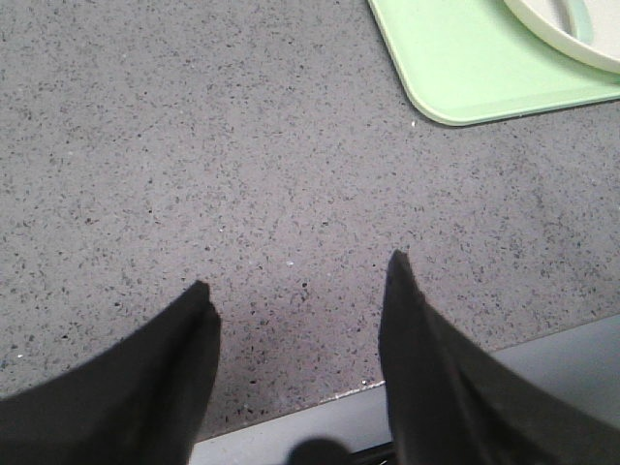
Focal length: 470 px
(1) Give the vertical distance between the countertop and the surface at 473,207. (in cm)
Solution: 0.0 cm
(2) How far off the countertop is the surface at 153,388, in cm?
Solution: 17.8 cm
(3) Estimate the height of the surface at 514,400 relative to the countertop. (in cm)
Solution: 19.5 cm
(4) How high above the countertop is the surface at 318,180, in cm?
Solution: 0.0 cm
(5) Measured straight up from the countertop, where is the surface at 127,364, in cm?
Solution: 17.9 cm
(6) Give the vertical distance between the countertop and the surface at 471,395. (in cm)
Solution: 18.9 cm
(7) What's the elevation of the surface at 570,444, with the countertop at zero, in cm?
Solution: 20.4 cm
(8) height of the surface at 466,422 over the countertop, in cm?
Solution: 19.0 cm
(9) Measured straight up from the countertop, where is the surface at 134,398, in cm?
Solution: 18.5 cm
